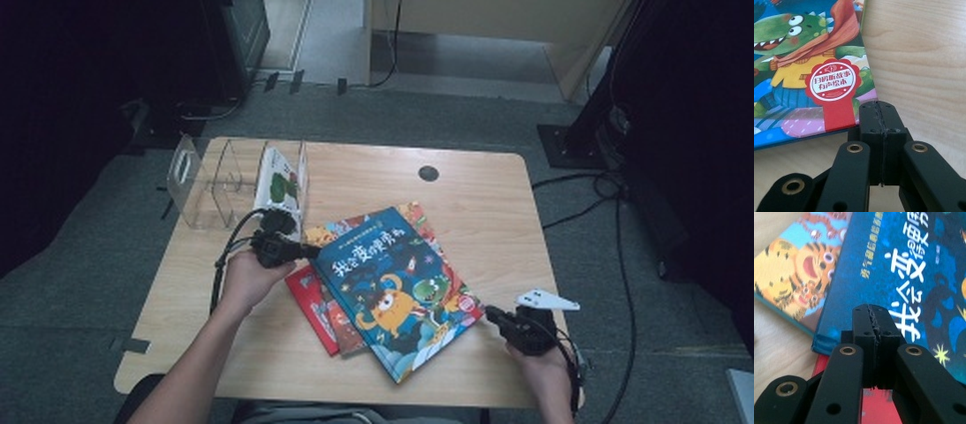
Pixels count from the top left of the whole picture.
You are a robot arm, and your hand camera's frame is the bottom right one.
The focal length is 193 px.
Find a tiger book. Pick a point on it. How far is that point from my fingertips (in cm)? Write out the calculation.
Where the fingertips would meet: at (866, 321), depth ≈ 11.2 cm
Tiger book: at (796, 269), depth ≈ 13.6 cm
Ahead = object depth − fingertip depth = 13.6 − 11.2 = 2.4 cm
Right of the fingertips ≈ -4.8 cm
Down from the fingertips ≈ -3.6 cm
Total distance = √(ahead² + right² + down²) = √(2.4² + (-4.8)² + (-3.6)²) = 6.5 cm
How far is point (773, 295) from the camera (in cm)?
12.5
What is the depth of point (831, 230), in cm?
15.7
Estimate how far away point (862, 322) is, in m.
0.089
